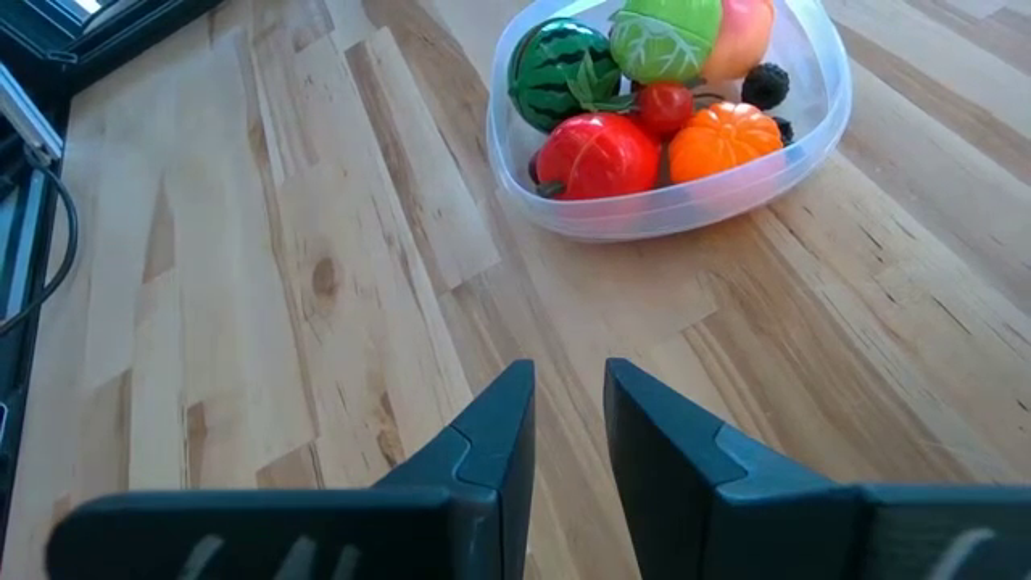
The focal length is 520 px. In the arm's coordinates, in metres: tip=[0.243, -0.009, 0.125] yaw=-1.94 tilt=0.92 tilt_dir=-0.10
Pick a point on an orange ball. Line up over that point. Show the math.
Orange ball: at (728, 136)
Where the gripper would land: (658, 488)
Error right in the picture ≈ 0.058 m
Error up in the picture ≈ 0.155 m
Picture right, in the arm's axes = (cos(yaw), sin(yaw)) = (cos(-1.94), sin(-1.94)) = (-0.361, -0.933)
Picture up, in the arm's axes = (-sin(yaw), cos(yaw)) = (0.933, -0.361)
Move = error right · picture right + error up · picture up = 0.058 · (-0.361, -0.933) + 0.155 · (0.933, -0.361) = (0.124, -0.110) m
Goal = tip + move = (0.243, -0.009) + (0.124, -0.110) = (0.367, -0.119) m
Length of the move = √(0.124² + (-0.110)²) = 0.166 m
Lined up already (within 0.02 m)? 0.166 ≥ 0.02, so no
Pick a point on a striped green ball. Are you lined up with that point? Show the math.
Striped green ball: at (550, 50)
Where the gripper would land: (658, 488)
Error right in the picture ≈ -0.023 m
Error up in the picture ≈ 0.216 m
Picture right, in the arm's axes = (cos(yaw), sin(yaw)) = (cos(-1.94), sin(-1.94)) = (-0.361, -0.933)
Picture up, in the arm's axes = (-sin(yaw), cos(yaw)) = (0.933, -0.361)
Move = error right · picture right + error up · picture up = -0.023 · (-0.361, -0.933) + 0.216 · (0.933, -0.361) = (0.210, -0.057) m
Goal = tip + move = (0.243, -0.009) + (0.210, -0.057) = (0.453, -0.066) m
Length of the move = √(0.210² + (-0.057)²) = 0.218 m
Lined up (within 0.02 m)? 0.218 ≥ 0.02, so no
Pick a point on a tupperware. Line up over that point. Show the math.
Tupperware: at (685, 207)
Where the gripper would land: (658, 488)
Error right in the picture ≈ 0.032 m
Error up in the picture ≈ 0.122 m
Picture right, in the arm's axes = (cos(yaw), sin(yaw)) = (cos(-1.94), sin(-1.94)) = (-0.361, -0.933)
Picture up, in the arm's axes = (-sin(yaw), cos(yaw)) = (0.933, -0.361)
Move = error right · picture right + error up · picture up = 0.032 · (-0.361, -0.933) + 0.122 · (0.933, -0.361) = (0.102, -0.074) m
Goal = tip + move = (0.243, -0.009) + (0.102, -0.074) = (0.345, -0.083) m
Length of the move = √(0.102² + (-0.074)²) = 0.126 m
Lined up already (within 0.02 m)? 0.126 ≥ 0.02, so no
